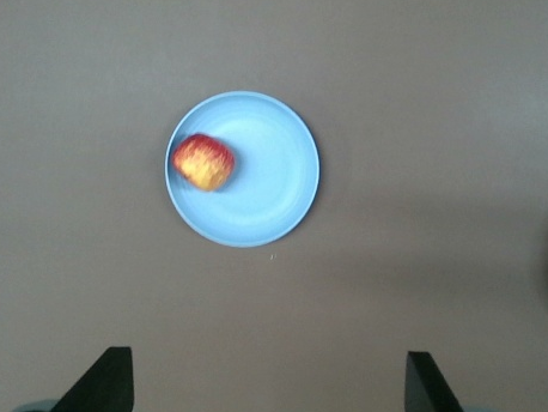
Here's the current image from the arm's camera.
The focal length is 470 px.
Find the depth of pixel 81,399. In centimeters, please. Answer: 12.0
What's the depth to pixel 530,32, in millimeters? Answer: 571
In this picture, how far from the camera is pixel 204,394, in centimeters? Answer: 67.8
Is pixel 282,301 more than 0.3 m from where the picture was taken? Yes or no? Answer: Yes.
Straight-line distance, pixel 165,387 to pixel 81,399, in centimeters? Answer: 61.0
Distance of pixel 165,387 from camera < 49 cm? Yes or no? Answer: No.
